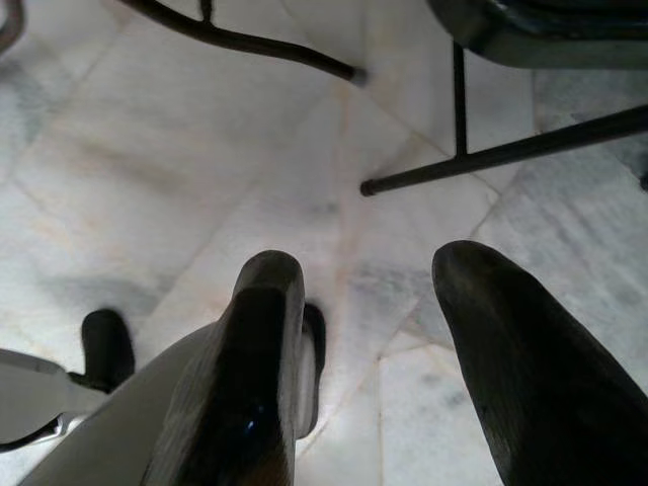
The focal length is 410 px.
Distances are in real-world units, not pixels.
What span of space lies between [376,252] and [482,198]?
0.615 ft

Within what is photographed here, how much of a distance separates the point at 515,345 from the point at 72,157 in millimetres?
731

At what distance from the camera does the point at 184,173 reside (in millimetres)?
636

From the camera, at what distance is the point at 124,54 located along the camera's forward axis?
0.636m

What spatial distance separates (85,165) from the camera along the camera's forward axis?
638 millimetres

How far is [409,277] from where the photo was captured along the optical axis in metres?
0.633

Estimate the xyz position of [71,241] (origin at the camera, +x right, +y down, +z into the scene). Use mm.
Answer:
(-399, 5, 637)

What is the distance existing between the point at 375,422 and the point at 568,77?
2.048ft

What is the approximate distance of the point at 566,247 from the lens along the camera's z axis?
2.100 ft

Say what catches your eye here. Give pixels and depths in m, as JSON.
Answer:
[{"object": "pale tiled floor", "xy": [204, 182], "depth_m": 0.635}]

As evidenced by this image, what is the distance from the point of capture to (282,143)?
0.635 meters

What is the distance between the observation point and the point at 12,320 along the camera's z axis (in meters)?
0.632

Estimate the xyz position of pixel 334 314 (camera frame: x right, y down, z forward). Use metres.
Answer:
(0.016, 0.118, 0.635)

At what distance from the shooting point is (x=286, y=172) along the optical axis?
0.635m

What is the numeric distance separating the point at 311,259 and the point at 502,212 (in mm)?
310
